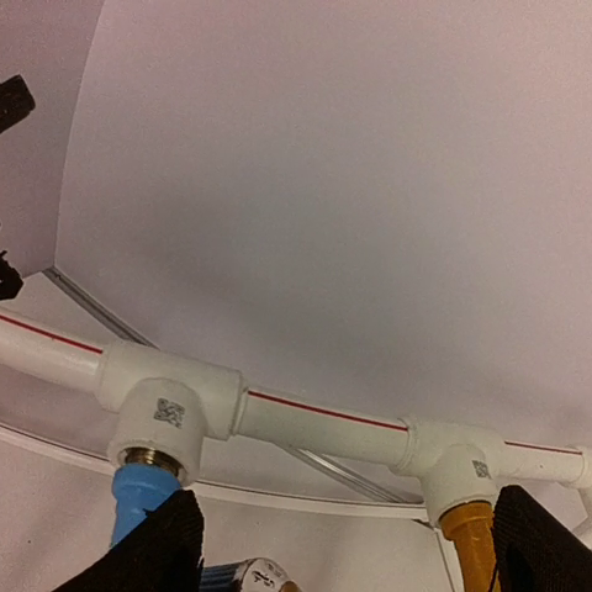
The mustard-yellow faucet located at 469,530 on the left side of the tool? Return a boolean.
false

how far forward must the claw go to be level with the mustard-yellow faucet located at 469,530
Close to 48 millimetres.

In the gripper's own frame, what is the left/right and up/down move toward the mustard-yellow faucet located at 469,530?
Move 56 millimetres to the right and 93 millimetres down.

